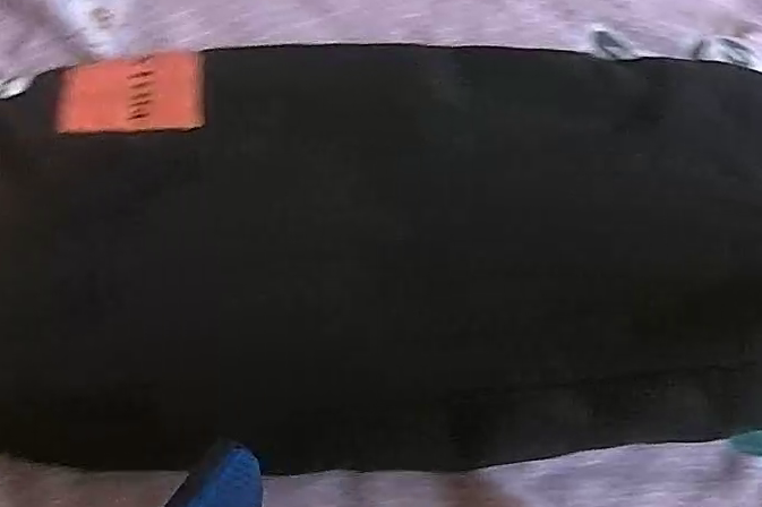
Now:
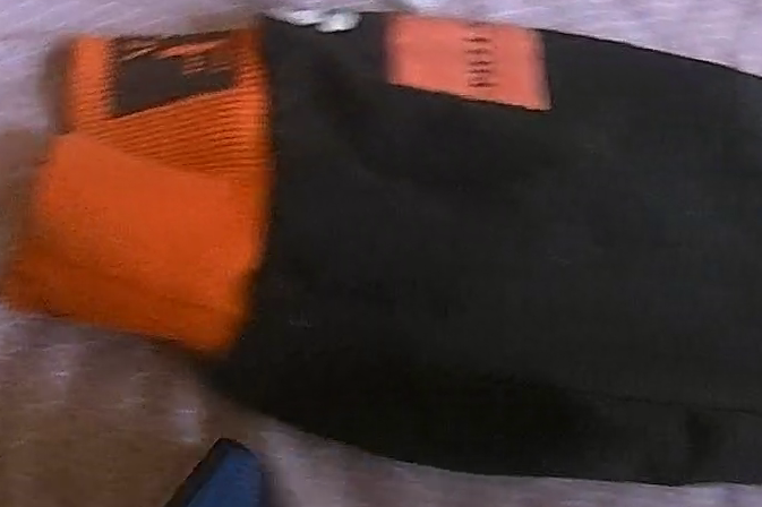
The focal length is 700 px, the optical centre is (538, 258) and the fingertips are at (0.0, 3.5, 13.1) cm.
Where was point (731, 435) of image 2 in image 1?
[366, 421]
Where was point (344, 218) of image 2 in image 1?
[6, 261]
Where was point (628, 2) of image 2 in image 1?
[313, 2]
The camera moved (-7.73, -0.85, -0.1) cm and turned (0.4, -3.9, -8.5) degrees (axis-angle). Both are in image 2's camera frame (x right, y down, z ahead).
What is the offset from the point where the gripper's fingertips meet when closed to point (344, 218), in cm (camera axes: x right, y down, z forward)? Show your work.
Match in image 1: (6, 261)
Lens distortion: too large to triangulate
Depth by eye ≈ 14.0 cm
Right of the camera = (x − centre x) × depth / focal length = (344 − 538) × 14.0 / 700 = -3.9 cm
Down from the camera = (y − centre y) × depth / focal length = (218 − 258) × 14.0 / 700 = -0.8 cm
From the fingertips = (right, down, depth) − fingertips = (-3.9, -0.8, 14.0) − (0.0, 3.5, 13.1) = (-3.9, -4.3, 0.9) cm
Between the fingers? no
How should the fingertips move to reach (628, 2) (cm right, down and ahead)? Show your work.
Match in image 1: (313, 2)
Lens distortion: too large to triangulate
Depth by eye ≈ 22.0 cm
Right of the camera ≈ 3.0 cm
Down from the camera ≈ -8.5 cm
From the fingertips = (right, down, depth) − fingertips = (3.0, -8.5, 22.0) − (0.0, 3.5, 13.1) = (3.0, -12.0, 8.9) cm
Between the fingers? no
